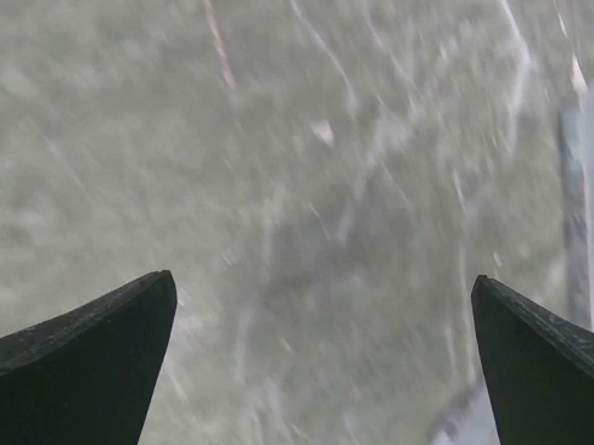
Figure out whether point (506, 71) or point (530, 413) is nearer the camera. point (530, 413)
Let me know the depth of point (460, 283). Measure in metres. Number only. 0.326
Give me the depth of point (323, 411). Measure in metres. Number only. 0.317
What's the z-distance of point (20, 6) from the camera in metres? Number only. 0.334
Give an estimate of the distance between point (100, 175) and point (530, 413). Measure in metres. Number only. 0.287
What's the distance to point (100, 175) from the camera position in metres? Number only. 0.327
